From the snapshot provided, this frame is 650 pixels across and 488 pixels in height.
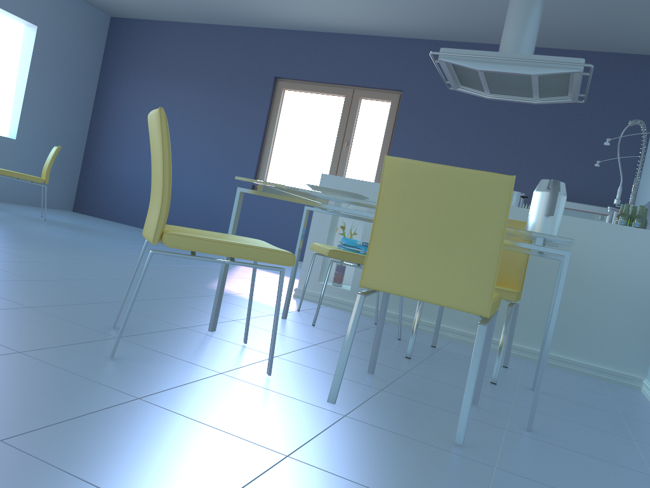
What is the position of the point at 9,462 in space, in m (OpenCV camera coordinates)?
(-0.51, 0.35, 0.91)

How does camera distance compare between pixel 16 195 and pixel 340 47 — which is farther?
pixel 16 195

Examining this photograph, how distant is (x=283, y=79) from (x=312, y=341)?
4490 millimetres

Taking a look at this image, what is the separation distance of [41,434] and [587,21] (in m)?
4.80

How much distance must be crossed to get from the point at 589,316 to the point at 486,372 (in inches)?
32.9

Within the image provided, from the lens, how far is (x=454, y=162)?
213 inches

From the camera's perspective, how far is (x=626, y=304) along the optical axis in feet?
9.43

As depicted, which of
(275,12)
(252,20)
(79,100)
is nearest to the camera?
(275,12)

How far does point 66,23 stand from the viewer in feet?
21.4

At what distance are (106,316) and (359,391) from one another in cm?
95

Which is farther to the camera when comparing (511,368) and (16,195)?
(16,195)

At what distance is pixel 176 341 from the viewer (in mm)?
1875

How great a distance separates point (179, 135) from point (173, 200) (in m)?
0.76

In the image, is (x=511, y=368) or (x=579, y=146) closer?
(x=511, y=368)

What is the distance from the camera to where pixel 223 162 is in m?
6.37

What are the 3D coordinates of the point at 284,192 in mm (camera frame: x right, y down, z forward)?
(-163, -203, 2237)

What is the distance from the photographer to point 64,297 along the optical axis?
86.0 inches

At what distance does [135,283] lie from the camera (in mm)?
2824

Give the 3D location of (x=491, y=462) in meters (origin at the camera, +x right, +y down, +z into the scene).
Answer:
(0.40, 0.53, 1.37)

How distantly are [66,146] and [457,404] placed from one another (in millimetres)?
6420

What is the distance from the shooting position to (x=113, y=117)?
6988 millimetres

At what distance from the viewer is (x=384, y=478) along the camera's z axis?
114cm

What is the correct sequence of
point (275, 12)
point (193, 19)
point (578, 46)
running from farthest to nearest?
point (193, 19), point (275, 12), point (578, 46)
